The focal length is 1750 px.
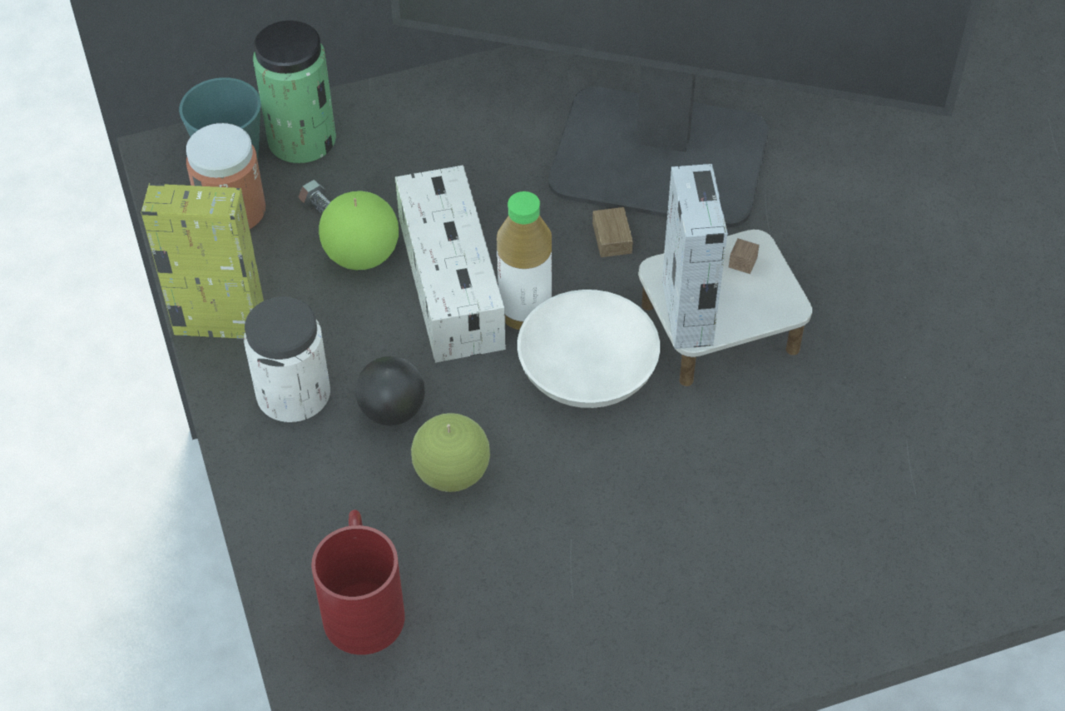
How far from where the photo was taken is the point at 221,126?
1.80m

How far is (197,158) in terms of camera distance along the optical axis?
1.77m

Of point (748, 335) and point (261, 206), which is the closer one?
point (748, 335)

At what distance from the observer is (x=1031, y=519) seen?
162.8cm

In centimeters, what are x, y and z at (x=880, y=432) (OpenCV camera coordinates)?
(33.6, 7.4, 168.8)

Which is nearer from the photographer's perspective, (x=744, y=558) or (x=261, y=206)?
(x=744, y=558)

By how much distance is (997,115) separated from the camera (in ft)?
6.39

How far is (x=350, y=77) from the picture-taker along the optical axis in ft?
7.32

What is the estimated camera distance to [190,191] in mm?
1633

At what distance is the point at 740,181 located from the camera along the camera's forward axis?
1875mm

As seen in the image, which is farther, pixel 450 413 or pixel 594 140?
pixel 594 140

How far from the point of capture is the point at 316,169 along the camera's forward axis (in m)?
1.90

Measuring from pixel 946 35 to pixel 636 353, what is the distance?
42.7 cm

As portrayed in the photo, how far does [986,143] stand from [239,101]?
817 mm

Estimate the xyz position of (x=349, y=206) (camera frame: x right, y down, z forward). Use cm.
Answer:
(-18.5, -15.1, 176.9)

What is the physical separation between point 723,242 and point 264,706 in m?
1.18

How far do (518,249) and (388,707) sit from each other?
0.45m

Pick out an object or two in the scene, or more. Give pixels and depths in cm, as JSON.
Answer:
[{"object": "ball", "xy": [389, 390], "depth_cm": 164.7}, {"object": "box", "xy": [203, 257], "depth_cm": 166.4}]
